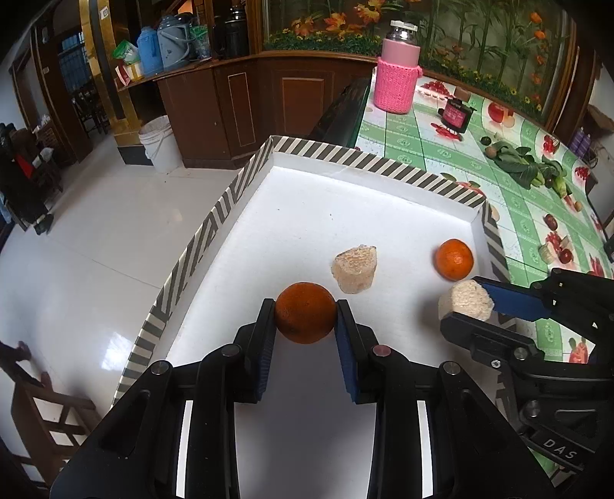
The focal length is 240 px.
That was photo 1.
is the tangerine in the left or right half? Right
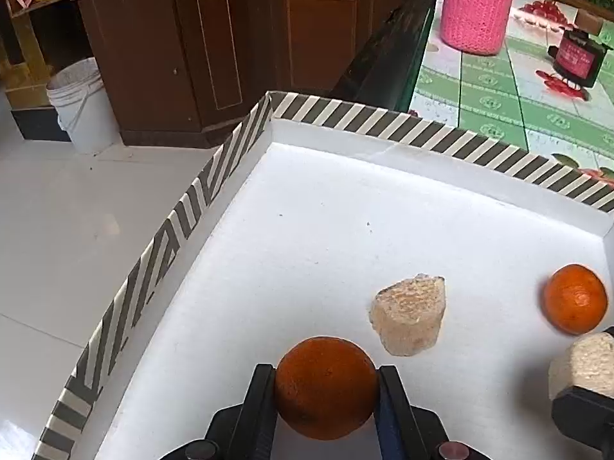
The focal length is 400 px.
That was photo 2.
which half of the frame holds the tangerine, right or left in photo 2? Right
